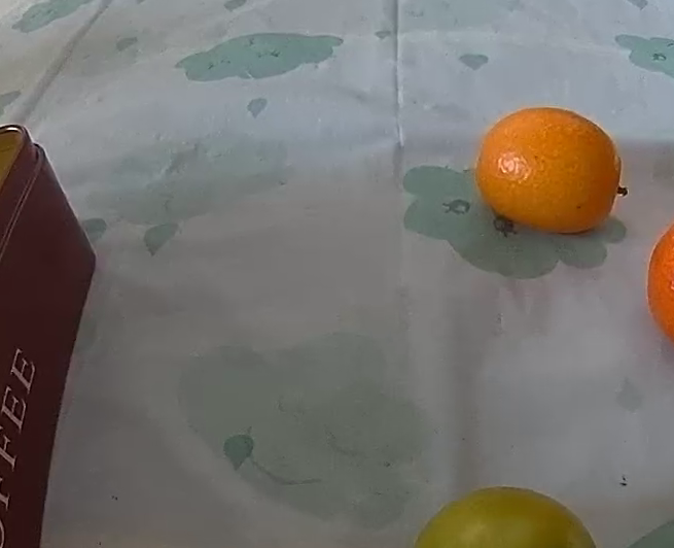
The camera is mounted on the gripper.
The spot at (15, 62) sits 31.6 cm from the camera.
The distance from the camera to the spot at (86, 45) minus the distance to the spot at (72, 533) comes out to 17.0 cm.
Relative to the camera, the spot at (502, 63) sits at a depth of 24.1 cm.
The real-world distance between the spot at (86, 45) and the spot at (72, 533) is approximately 25.8 cm.
Checking the spot at (435, 87) against the spot at (519, 412), the farther from the camera turns out to be the spot at (435, 87).
From where the picture was taken, the spot at (1, 464) is about 12.7 cm away.
